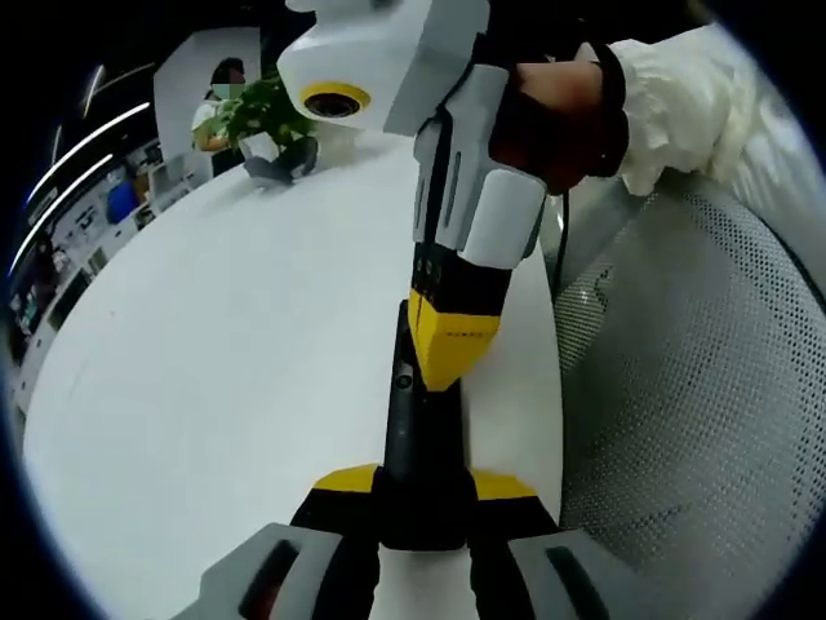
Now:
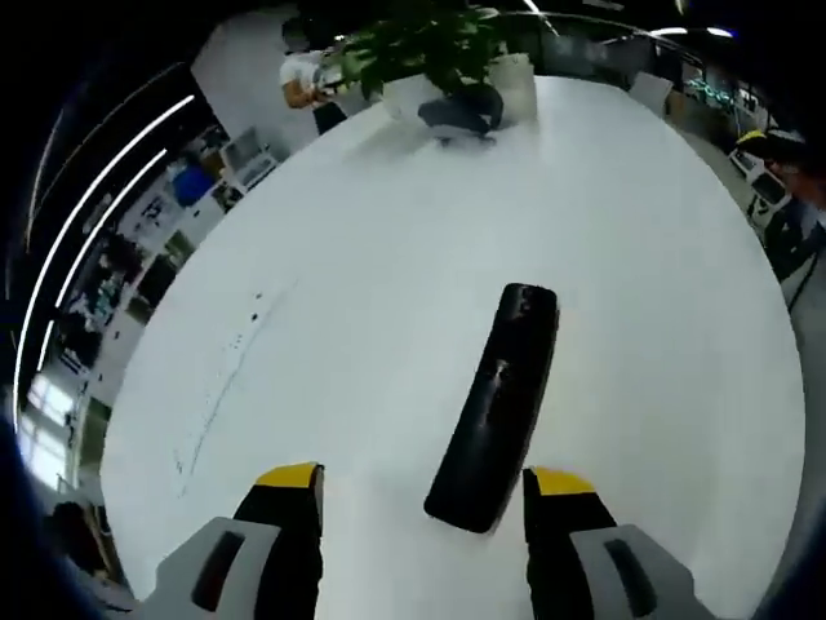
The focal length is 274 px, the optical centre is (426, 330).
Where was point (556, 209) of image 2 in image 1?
[277, 230]
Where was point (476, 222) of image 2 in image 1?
[225, 246]
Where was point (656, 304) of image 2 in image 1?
[291, 281]
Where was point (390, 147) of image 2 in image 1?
[236, 193]
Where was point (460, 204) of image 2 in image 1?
[228, 235]
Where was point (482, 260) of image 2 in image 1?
[210, 269]
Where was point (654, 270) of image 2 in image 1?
[313, 258]
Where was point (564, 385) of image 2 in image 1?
[198, 333]
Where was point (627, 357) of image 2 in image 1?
[241, 316]
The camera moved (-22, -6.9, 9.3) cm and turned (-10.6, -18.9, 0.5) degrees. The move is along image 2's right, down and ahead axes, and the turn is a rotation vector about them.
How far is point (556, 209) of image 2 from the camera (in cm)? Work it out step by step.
Same point in image 1: (277, 230)
Lens distortion: too large to triangulate
Estimated depth ≈ 22.7 cm
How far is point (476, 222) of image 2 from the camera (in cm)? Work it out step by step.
Same point in image 1: (225, 246)
Lens distortion: too large to triangulate
Estimated depth ≈ 24.2 cm
